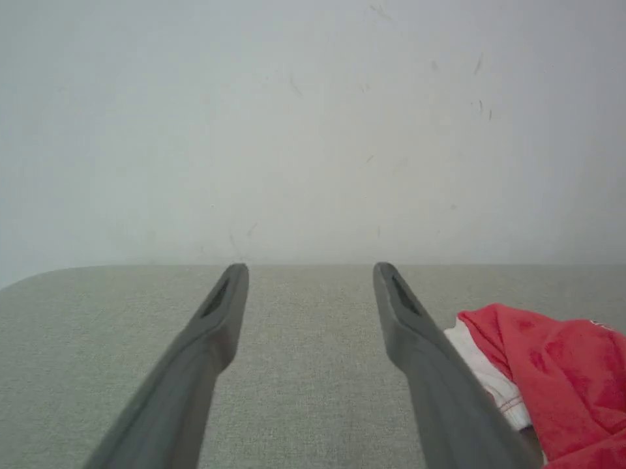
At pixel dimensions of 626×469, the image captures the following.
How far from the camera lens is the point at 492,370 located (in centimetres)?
23.0

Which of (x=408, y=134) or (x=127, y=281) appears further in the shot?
(x=408, y=134)

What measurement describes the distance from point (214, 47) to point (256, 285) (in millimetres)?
335

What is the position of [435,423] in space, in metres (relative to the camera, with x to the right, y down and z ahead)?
(0.023, 0.036, 0.061)

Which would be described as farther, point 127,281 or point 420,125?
point 420,125

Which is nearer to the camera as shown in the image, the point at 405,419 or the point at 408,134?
the point at 405,419

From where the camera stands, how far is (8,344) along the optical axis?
304mm

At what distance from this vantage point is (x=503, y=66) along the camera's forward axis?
44.5cm

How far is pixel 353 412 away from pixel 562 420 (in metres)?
0.125

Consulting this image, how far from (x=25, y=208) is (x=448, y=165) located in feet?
2.386

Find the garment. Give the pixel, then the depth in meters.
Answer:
[592, 378], 0.178 meters

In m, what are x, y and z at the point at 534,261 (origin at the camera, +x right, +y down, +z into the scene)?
(0.419, 0.052, 0.593)

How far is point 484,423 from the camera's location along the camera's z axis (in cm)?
5.5

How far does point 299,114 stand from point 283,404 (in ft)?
1.286

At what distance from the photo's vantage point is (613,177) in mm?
518

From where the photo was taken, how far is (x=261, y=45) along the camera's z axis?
441 millimetres

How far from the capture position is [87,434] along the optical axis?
0.717 ft

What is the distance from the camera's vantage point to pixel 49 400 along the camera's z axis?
0.244 m
